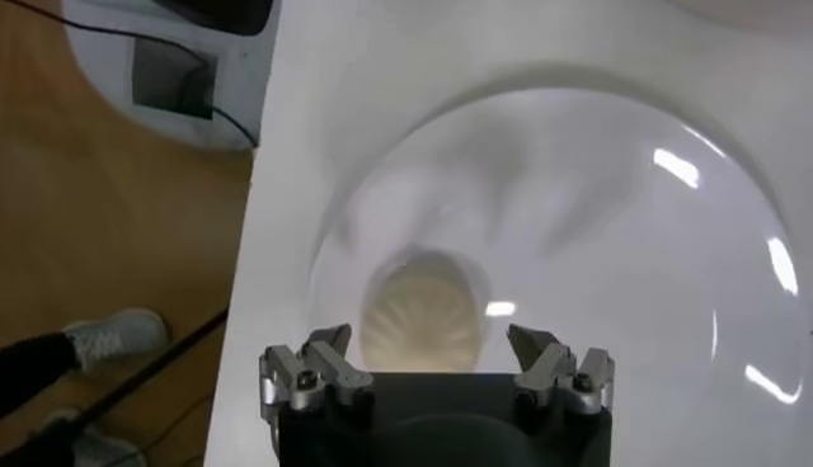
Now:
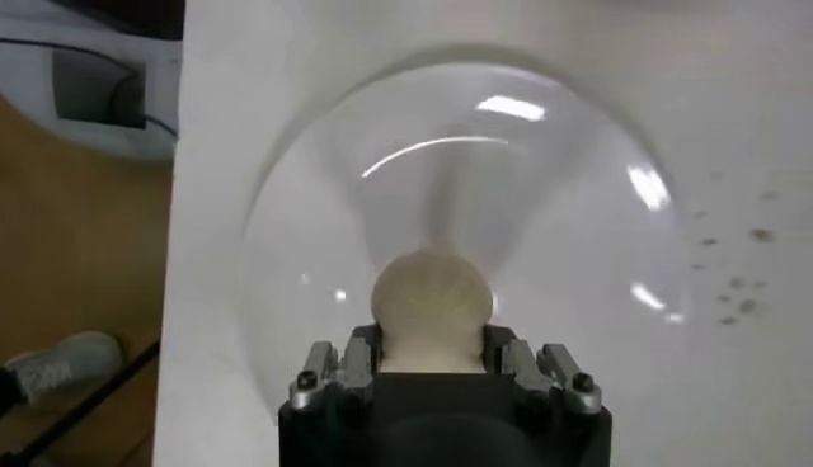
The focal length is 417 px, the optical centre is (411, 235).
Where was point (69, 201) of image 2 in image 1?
[134, 182]
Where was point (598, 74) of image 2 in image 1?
[714, 107]
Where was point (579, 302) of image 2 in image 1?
[665, 356]
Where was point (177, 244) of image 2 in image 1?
[246, 251]
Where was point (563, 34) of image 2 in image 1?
[677, 61]
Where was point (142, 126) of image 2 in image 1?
[209, 116]
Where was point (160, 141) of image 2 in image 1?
[225, 132]
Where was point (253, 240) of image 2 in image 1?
[324, 257]
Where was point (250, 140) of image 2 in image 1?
[329, 151]
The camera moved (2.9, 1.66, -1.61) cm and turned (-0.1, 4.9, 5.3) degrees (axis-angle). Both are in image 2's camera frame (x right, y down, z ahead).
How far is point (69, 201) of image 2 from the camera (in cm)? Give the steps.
Match in image 1: (134, 182)
Lens distortion: small
Without the rotation = (134, 182) rotated by (0.1, -4.9, -5.3) degrees = (75, 207)
Disparity in x = 75 − 69 = 6 px, too small to triangulate
Depth by eye ≈ 102.2 cm
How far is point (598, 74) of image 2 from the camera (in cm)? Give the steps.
Match in image 1: (714, 107)
Lens distortion: small
Without the rotation = (714, 107) rotated by (0.1, -4.9, -5.3) degrees = (651, 89)
Disparity in x = 651 − 598 = 53 px
Pixels from centre = 651 − 411 = 240 px
Depth = (focal length × move right − pixels from centre × move ahead) ÷ disparity = (417 × 2.9 − 240 × (-1.61)) ÷ 53 = (1209.3 − (-386.4)) ÷ 53 = 1595.7 ÷ 53 = 30.1 cm
